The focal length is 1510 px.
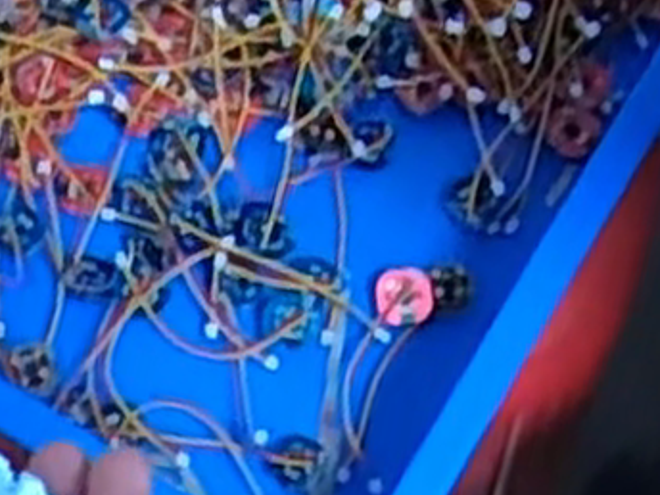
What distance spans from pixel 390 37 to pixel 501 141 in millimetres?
61

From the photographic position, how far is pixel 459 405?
466 millimetres

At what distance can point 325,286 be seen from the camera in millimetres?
545

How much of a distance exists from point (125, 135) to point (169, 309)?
70 millimetres

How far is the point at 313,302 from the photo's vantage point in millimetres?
543

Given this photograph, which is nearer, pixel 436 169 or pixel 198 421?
pixel 198 421

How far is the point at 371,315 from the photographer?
543 millimetres

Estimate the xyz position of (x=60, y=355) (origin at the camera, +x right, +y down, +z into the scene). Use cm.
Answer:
(-9.5, 3.8, 52.9)

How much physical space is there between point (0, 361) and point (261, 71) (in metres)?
0.145

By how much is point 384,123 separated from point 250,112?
1.97 inches

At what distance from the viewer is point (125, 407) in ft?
1.689

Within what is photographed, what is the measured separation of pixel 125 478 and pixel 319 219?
0.296 m

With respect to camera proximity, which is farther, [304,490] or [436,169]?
[436,169]

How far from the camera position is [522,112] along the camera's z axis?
1.871 ft

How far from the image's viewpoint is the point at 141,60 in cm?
56.6

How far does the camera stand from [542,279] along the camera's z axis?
48.1cm

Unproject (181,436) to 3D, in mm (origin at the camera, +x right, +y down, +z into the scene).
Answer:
(-51, 65, 515)

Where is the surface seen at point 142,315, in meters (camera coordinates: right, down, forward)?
(-0.066, 0.024, 0.533)

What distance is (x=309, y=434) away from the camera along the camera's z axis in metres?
0.531

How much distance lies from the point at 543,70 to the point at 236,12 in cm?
11.6
